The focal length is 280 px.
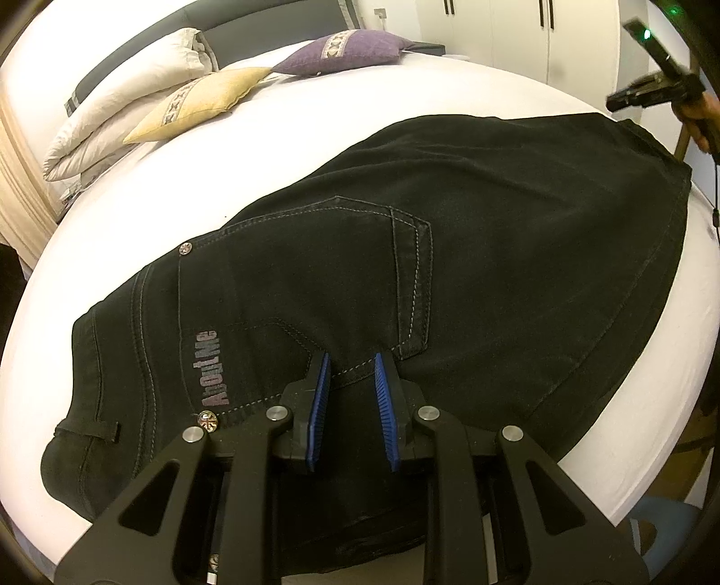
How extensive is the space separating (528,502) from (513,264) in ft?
0.389

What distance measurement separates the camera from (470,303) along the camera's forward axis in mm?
127

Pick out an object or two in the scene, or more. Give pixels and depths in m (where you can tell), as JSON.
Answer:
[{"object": "white bed", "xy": [360, 113]}, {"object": "back pocket", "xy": [311, 275], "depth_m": 0.142}, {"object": "black pants", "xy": [473, 279], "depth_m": 0.131}]

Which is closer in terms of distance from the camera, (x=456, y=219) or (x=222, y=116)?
(x=456, y=219)

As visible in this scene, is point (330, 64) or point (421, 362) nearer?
point (421, 362)

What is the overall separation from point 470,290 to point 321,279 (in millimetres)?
75

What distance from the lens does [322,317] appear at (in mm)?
133

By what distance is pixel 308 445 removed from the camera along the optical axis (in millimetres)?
70

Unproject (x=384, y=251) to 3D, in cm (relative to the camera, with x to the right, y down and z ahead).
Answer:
(1.8, -2.6, 14.3)

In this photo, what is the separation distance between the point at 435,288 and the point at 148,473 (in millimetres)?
136

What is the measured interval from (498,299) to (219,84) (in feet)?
3.074

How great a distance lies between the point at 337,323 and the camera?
13.1 cm

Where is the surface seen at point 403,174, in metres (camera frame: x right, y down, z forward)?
(0.035, -0.084, 0.168)

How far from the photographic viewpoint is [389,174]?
0.170 metres

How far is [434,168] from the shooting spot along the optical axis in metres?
0.168

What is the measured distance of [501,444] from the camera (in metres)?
0.064

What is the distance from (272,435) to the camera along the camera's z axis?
72 millimetres

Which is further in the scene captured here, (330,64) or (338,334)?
(330,64)
